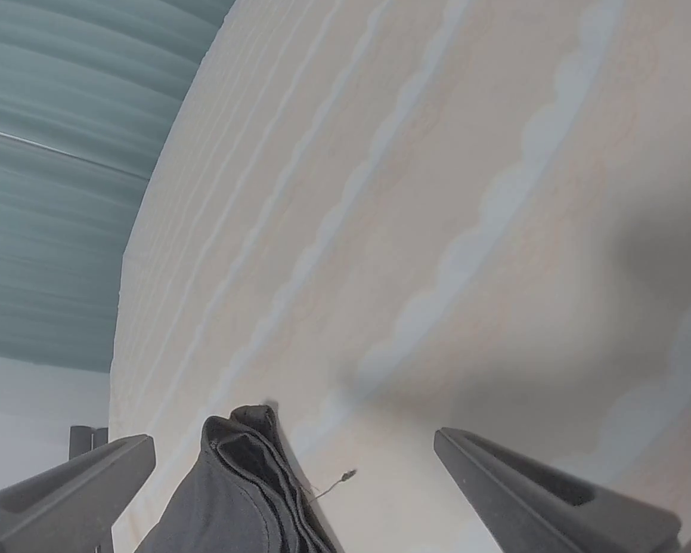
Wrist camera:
### The spot at pixel (279,62): more than 19 centimeters from the lens or not? (Y/N)
Y

### Say the depth of the spot at pixel (453,138). Use cm. Roughly is fine. Just the number.
13

### distance from camera to the spot at pixel (485,416)? Use cm. Roughly is fine. Just the number.
9

### camera to the spot at pixel (46,450) distance pls
Use cm. Roughly is fine. Just the number.
120

### Guess how far the spot at pixel (121,45) is from the lens. Use cm. Roughly is fine. Just the number.
89

### Estimate the camera's range to the spot at pixel (189,231). Use cm. Roughly is fine. Just the number.
38

